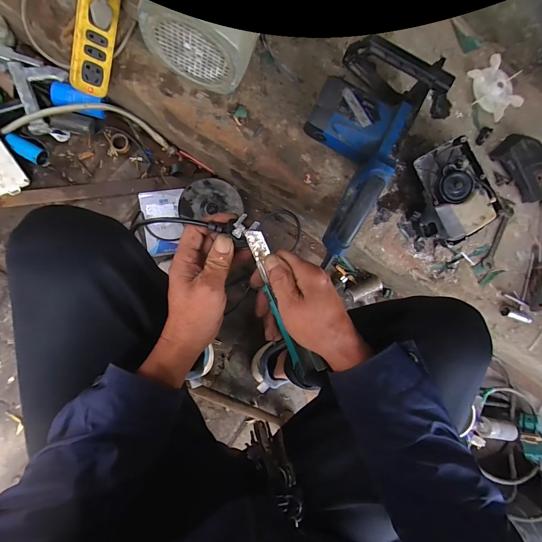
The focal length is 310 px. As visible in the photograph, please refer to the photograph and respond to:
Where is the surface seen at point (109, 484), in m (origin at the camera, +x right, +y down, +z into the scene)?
(-0.134, 0.177, 0.255)

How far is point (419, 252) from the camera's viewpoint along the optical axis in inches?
27.23

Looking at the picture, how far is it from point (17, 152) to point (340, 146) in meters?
0.683

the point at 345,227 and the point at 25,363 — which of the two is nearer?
the point at 25,363

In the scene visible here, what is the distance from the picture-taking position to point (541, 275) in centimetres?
67.8

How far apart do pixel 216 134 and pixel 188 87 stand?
99mm

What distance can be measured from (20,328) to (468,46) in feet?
3.283

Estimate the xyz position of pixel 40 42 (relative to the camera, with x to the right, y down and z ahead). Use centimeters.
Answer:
(-44.3, -44.0, 59.0)

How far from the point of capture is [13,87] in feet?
2.167

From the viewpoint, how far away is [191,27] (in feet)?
1.480

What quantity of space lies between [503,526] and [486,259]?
581 mm

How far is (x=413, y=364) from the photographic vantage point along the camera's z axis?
0.307 m

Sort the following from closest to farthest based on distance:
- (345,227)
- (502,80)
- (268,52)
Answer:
(345,227) → (268,52) → (502,80)

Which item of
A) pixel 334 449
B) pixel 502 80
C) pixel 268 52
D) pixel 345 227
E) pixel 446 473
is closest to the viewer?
pixel 446 473

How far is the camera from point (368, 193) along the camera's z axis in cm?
52.6

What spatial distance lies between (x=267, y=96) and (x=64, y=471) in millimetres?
660

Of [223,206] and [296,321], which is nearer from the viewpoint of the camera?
[296,321]

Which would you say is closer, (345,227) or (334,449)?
(334,449)

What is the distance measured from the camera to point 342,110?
53.8cm

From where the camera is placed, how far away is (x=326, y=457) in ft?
1.214

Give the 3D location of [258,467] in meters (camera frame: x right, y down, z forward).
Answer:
(-0.015, 0.242, 0.378)

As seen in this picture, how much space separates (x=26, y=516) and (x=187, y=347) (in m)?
0.165

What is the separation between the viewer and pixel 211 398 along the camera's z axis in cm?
73.2
